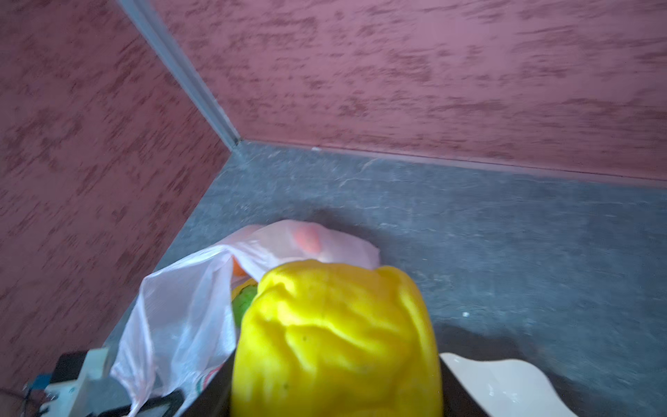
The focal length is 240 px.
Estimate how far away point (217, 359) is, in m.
0.337
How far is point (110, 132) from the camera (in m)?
0.492
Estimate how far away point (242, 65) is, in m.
0.531
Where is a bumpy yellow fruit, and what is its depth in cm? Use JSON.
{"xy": [337, 352], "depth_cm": 6.4}
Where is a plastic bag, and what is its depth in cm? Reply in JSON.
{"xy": [179, 333], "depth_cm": 32.4}
